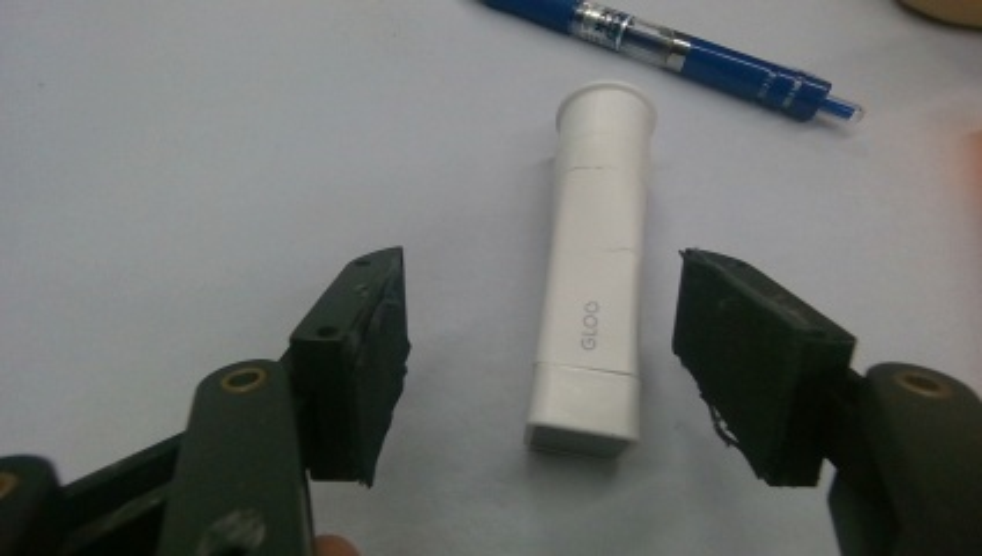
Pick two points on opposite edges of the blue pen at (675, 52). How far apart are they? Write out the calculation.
True size ≈ 1.2 cm
Endpoints: (670, 67), (683, 33)
Size in pixels = √((683 - 670)² + (67 - 33)²) = 36 px
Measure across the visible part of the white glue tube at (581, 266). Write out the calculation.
True size ≈ 1.8 cm
Endpoints: (549, 263), (637, 272)
Size in pixels = √((637 - 549)² + (272 - 263)²) = 88 px
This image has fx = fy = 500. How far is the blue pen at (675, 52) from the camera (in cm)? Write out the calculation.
Distance from the camera = focal length · true size / size in pixels = 500 · 1.2 / 36 = 16.7 cm
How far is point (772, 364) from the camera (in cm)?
6.8
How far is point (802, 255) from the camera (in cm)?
12.9
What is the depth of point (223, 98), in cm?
16.9
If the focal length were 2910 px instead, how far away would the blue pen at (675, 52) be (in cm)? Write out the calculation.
Distance from the camera = focal length · true size / size in pixels = 2910 · 1.2 / 36 = 97.0 cm
